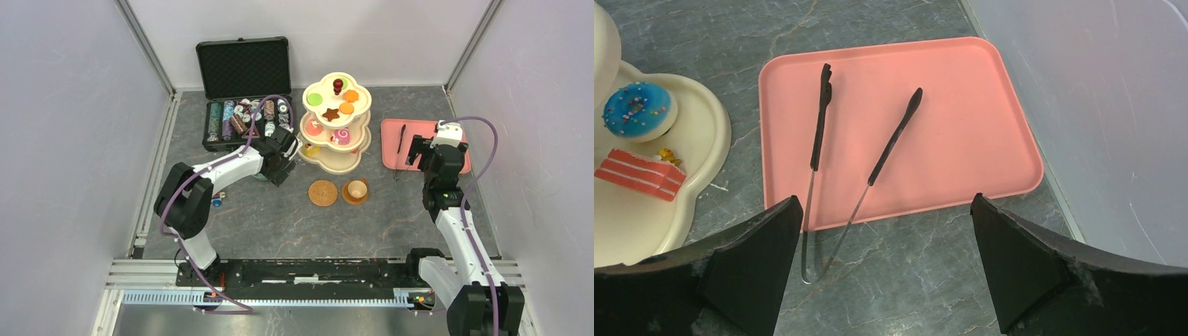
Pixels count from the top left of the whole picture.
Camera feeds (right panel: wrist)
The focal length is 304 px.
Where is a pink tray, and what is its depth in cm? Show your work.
Pixel: (987, 105)
Edges: (762, 147), (1024, 117)
Size in the image = sqrt((1024 - 762)**2 + (147 - 117)**2) = 264 px
Real size ~ 30.8 cm
Distance = focal length * real size / size in the image = 304 * 30.8 / 264 = 35.5 cm
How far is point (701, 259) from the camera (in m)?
0.074
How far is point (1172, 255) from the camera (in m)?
0.275
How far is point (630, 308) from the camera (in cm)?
5.4
